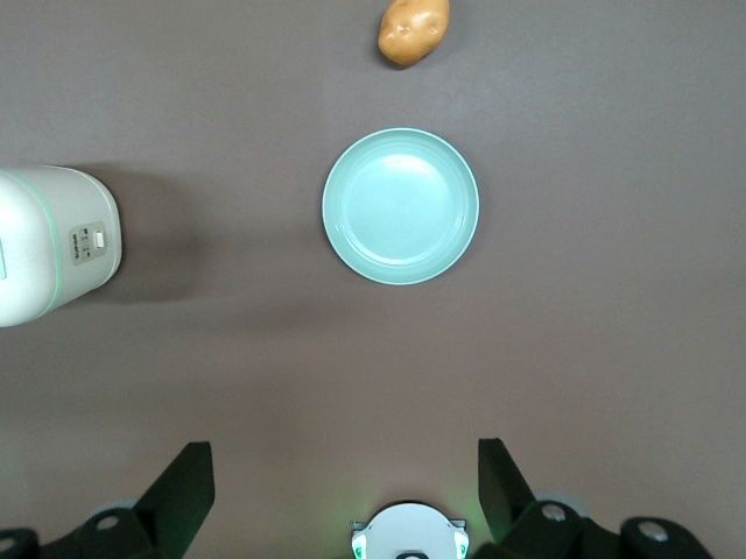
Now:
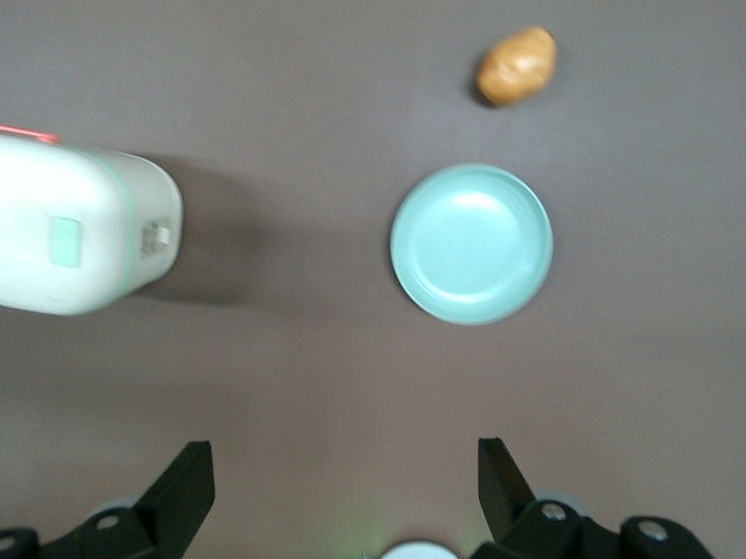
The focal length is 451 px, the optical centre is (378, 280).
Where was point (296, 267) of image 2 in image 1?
[238, 253]
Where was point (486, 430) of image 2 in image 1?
[449, 386]
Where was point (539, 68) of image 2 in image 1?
[432, 21]
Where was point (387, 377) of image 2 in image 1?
[344, 348]
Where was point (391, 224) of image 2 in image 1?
[321, 200]
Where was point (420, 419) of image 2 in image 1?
[383, 385]
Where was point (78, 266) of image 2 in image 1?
[7, 277]
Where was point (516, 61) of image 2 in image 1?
[410, 18]
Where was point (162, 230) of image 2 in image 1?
[95, 234]
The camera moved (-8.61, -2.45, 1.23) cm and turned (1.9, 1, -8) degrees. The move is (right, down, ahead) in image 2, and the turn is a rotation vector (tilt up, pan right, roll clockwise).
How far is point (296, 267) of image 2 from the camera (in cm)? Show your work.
In image 1: (238, 253)
Lens distortion: small
Without the rotation = (238, 253) rotated by (-1.9, -1, 8) degrees = (234, 248)
Parallax in x = 234 - 296 = -62 px
Pixels from centre = 234 - 378 = -144 px
Depth = (focal length × move right - pixels from centre × move ahead) / parallax = (451 × (-8.61) - (-144) × 1.23) / (-62) = (-3883.11 - (-177.12)) / (-62) = -3705.99 / (-62) = 59.8 cm
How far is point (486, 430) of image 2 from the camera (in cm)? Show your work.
In image 1: (449, 386)
Lens distortion: small
Without the rotation = (449, 386) rotated by (-1.9, -1, 8) degrees = (425, 410)
Parallax in x = 425 - 486 = -61 px
Pixels from centre = 425 - 378 = 47 px
Depth = (focal length × move right - pixels from centre × move ahead) / parallax = (451 × (-8.61) - 47 × 1.23) / (-61) = (-3883.11 - 57.81) / (-61) = -3940.92 / (-61) = 64.6 cm
